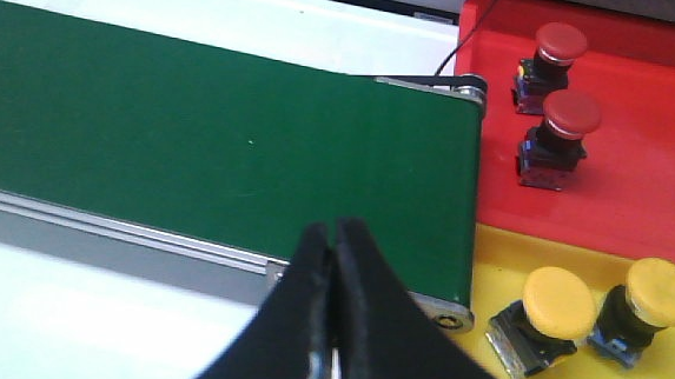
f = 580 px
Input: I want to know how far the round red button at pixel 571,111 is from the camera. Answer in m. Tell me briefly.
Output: 0.393 m from the camera.
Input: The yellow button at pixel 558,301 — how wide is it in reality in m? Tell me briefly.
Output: Probably around 0.037 m.
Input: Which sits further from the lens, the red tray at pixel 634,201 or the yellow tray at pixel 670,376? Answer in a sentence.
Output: The farther one is the red tray.
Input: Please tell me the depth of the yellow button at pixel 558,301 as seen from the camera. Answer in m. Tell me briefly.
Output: Roughly 0.303 m from the viewpoint.
